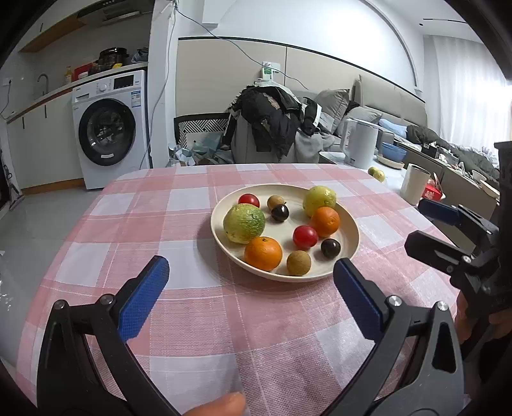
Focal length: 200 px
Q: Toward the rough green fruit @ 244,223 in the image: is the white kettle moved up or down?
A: down
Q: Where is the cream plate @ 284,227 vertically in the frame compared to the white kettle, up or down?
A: down
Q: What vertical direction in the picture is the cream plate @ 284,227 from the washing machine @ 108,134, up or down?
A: down
